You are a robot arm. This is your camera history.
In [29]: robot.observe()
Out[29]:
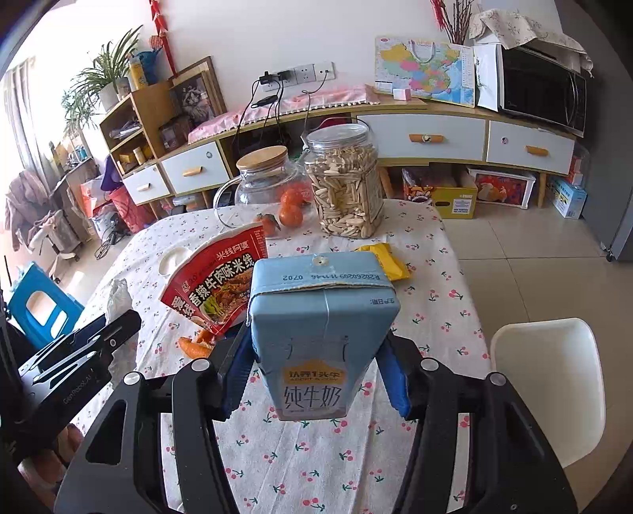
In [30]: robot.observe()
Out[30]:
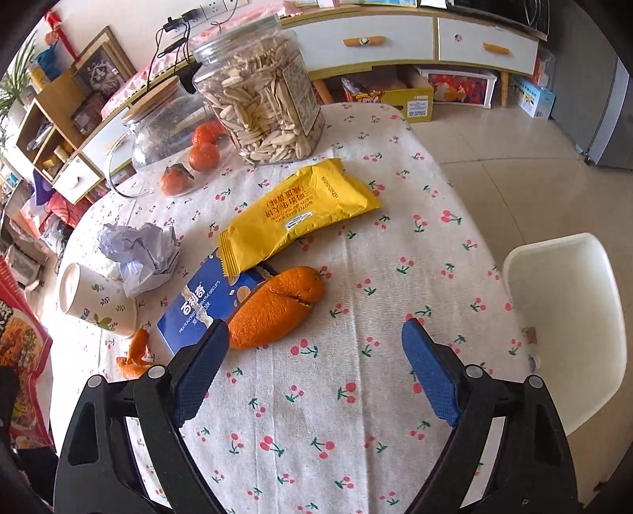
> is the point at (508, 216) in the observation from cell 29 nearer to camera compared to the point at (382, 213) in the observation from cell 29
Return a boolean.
false
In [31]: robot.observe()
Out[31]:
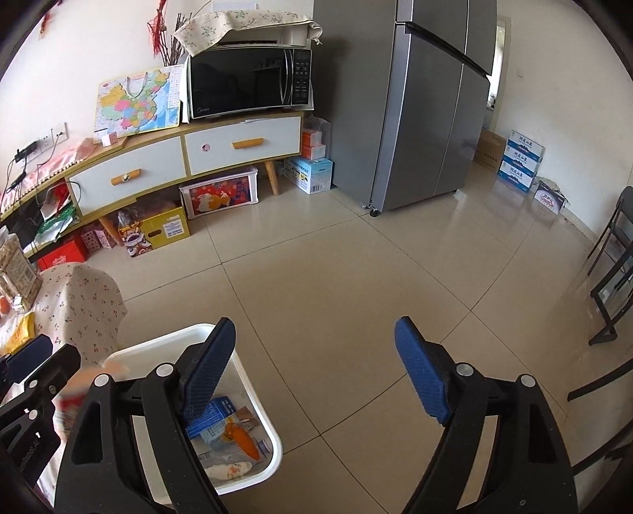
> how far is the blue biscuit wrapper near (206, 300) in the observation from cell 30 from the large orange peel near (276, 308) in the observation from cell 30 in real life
approx. 6.0 centimeters
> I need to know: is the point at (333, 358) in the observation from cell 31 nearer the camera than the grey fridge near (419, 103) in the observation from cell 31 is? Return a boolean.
true
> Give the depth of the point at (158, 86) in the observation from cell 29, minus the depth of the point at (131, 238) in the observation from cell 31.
11.0 centimeters
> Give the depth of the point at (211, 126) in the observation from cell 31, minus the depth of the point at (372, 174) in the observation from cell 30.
51.4 centimeters
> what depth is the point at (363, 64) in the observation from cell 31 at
approx. 69.7 centimeters
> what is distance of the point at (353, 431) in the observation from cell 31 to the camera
approx. 41.5 centimeters
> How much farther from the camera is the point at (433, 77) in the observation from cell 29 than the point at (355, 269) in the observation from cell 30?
50.3 centimeters
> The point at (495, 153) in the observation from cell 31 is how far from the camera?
approx. 185.0 centimeters
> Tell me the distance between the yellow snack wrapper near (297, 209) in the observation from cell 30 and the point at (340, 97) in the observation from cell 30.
approx. 73.3 centimeters
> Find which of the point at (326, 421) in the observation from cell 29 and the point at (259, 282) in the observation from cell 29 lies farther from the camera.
the point at (326, 421) in the observation from cell 29
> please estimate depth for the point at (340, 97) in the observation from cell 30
approx. 70.8 centimeters
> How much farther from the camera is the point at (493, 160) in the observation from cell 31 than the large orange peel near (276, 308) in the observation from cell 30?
174.7 centimeters
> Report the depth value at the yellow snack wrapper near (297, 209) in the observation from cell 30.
approx. 19.6 centimeters
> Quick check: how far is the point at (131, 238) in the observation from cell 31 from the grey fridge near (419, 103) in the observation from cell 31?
approx. 115.8 centimeters
